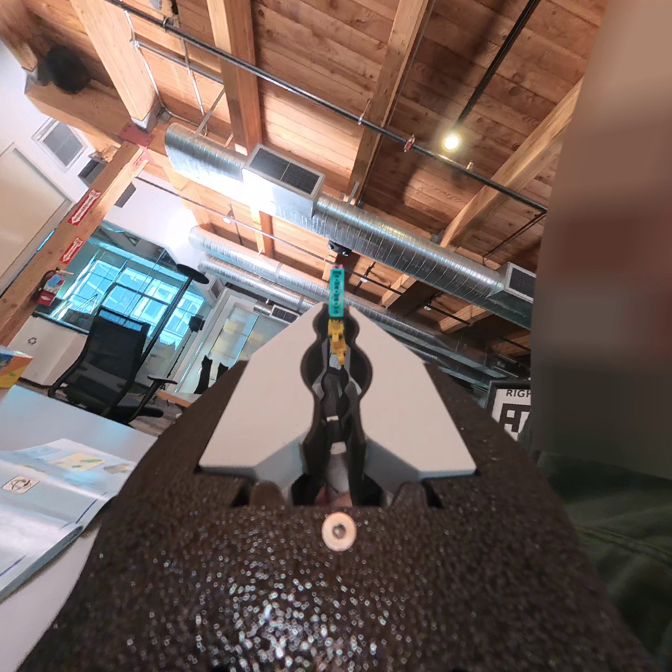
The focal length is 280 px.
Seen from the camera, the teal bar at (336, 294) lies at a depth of 0.14 m.
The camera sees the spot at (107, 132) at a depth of 3.17 m.
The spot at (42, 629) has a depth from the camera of 0.14 m.
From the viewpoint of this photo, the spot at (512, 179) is 2.27 m away.
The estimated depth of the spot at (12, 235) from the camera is 3.58 m.
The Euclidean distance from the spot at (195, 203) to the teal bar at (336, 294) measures 4.94 m.
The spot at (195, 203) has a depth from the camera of 4.18 m.
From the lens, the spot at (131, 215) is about 4.40 m away.
